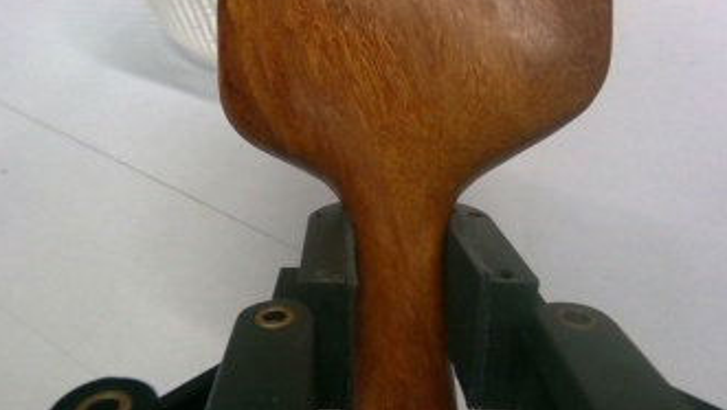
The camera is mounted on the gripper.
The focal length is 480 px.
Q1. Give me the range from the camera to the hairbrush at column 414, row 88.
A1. 8.2 cm

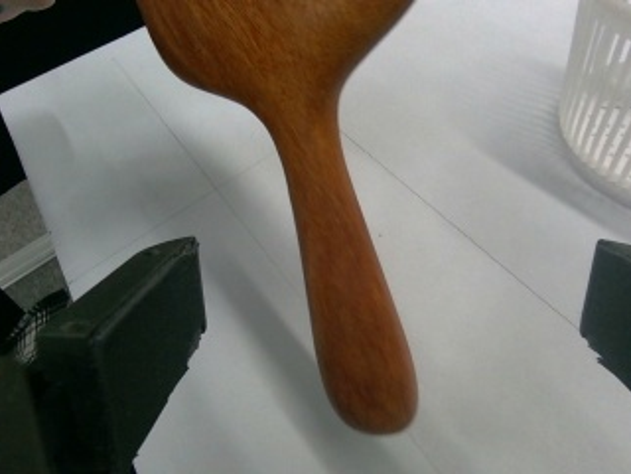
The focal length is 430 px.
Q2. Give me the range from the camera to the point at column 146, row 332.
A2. 7.3 cm

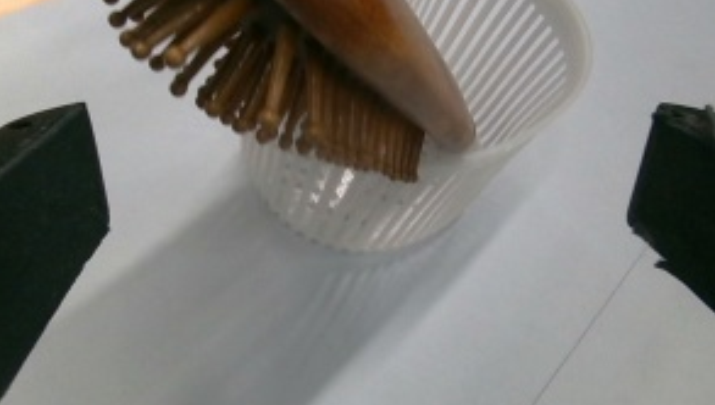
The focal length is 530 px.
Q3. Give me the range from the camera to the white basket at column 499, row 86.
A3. 24.8 cm

